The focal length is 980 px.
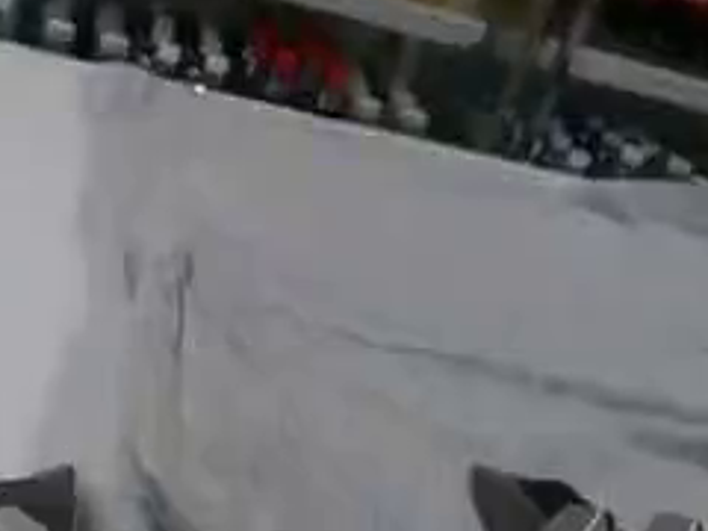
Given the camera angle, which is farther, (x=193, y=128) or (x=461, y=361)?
(x=193, y=128)

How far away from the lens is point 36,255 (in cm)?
31.0

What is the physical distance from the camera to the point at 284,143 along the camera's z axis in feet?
1.579

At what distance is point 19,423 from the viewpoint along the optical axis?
0.238 m

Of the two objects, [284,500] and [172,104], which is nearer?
[284,500]

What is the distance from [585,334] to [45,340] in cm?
22.1

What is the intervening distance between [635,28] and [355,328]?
1.206m

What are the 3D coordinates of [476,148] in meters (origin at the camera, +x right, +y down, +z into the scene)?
(0.160, -0.159, 1.355)

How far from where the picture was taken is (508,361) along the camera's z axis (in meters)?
0.358

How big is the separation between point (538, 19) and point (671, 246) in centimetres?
79.4

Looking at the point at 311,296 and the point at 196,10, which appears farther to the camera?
the point at 196,10

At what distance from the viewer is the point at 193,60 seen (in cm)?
128.9

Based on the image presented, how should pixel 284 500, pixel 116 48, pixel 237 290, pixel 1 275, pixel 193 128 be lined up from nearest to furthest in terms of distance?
1. pixel 284 500
2. pixel 1 275
3. pixel 237 290
4. pixel 193 128
5. pixel 116 48

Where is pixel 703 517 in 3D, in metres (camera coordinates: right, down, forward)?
(0.104, 0.076, 0.312)

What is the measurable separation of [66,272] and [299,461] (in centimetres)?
10.1

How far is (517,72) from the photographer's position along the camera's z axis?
51.03 inches

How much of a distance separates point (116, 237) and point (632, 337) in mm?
213

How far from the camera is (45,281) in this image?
29.8 centimetres

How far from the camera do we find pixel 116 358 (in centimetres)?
27.6

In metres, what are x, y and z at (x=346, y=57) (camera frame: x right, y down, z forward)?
(-0.016, -0.308, 1.450)

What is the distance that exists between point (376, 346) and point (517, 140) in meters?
1.025

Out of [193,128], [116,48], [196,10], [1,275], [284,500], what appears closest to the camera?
[284,500]

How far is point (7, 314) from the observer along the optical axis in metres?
0.276
